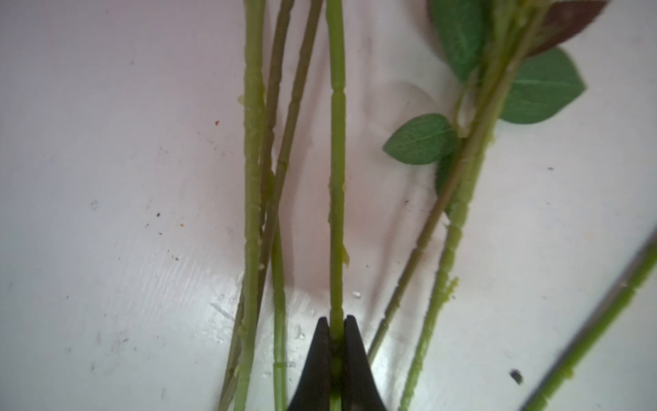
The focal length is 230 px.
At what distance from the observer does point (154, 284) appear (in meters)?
0.11

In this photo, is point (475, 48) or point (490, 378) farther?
point (490, 378)

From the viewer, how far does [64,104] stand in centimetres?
9.6

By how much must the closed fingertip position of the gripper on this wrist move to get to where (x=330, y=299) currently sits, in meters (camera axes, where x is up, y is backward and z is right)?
(0.007, -0.014, 0.000)

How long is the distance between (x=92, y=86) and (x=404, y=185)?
5.50 inches

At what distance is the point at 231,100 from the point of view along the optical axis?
0.10 metres

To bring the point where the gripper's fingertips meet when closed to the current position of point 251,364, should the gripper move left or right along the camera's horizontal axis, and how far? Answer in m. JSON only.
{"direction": "left", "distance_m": 0.038}

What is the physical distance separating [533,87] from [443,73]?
0.120ft

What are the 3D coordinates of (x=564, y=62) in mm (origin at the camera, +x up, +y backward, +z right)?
(54, -94, 96)

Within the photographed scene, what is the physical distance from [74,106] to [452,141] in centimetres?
15.9

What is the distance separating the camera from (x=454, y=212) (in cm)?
10.7

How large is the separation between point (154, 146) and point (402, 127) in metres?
0.11

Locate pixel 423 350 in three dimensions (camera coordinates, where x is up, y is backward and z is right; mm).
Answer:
(-70, -116, 47)

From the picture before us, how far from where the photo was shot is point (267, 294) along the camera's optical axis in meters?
0.11

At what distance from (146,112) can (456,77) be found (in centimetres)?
13.5

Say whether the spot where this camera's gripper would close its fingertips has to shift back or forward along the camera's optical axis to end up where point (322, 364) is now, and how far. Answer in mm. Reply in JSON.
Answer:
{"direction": "back", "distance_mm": 26}

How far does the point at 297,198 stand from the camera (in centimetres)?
10.5

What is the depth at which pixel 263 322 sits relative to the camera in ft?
0.36

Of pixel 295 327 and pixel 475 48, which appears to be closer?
pixel 475 48

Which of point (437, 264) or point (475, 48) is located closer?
point (475, 48)

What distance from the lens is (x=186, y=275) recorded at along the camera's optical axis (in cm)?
10.7

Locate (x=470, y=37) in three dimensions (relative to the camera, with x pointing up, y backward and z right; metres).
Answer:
(0.058, -0.086, 0.053)

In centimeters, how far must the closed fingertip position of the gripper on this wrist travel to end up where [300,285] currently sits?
2.4

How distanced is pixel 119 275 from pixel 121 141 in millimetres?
57

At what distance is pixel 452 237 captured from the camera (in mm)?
110
